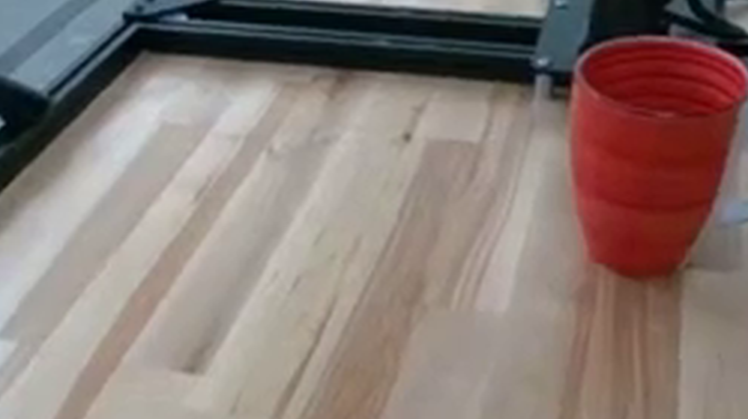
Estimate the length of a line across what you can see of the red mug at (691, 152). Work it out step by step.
True size ~ 10.4 cm
Endpoints: (691, 43), (691, 246)
Apparent size = 246 - 43 = 203 px
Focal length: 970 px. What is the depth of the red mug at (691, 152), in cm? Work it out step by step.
Distance = focal length * true size / apparent size = 970 * 10.4 / 203 = 49.7 cm
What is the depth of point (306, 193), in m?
0.588
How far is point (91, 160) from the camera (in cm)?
61.8
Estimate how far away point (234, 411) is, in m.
0.447
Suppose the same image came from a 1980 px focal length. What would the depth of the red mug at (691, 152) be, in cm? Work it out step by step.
Distance = focal length * true size / apparent size = 1980 * 10.4 / 203 = 101.4 cm
